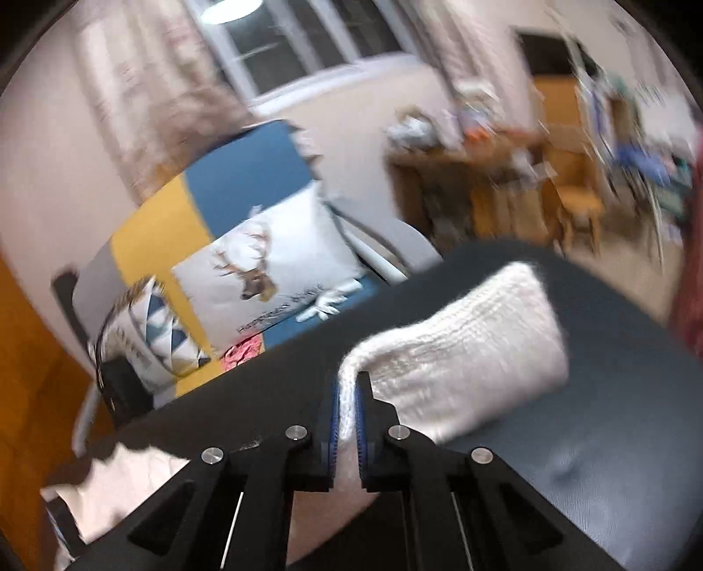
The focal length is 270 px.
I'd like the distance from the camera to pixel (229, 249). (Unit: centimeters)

70 cm

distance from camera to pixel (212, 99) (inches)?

23 in

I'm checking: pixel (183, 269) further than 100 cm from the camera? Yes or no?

No

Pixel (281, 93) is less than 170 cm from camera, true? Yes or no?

Yes

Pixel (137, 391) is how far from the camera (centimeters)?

67 cm

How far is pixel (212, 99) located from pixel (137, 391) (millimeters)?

975 mm

